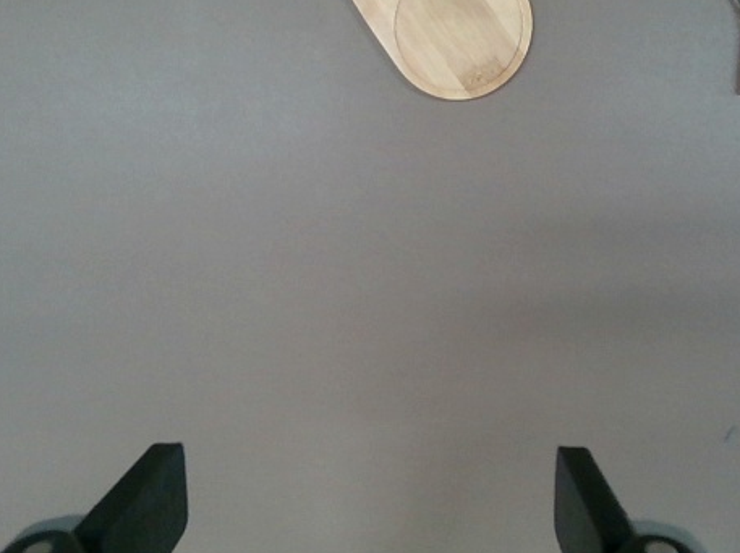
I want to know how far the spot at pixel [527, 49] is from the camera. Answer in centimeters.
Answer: 58.1 cm, roughly.
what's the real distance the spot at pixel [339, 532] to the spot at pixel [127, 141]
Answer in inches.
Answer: ~18.3 in
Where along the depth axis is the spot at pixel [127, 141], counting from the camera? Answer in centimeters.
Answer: It's about 62.3 cm away.
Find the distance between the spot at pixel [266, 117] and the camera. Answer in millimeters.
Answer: Around 610 mm.
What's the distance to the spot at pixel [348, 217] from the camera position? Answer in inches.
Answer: Looks like 24.6 in.
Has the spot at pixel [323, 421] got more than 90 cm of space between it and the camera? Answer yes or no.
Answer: no
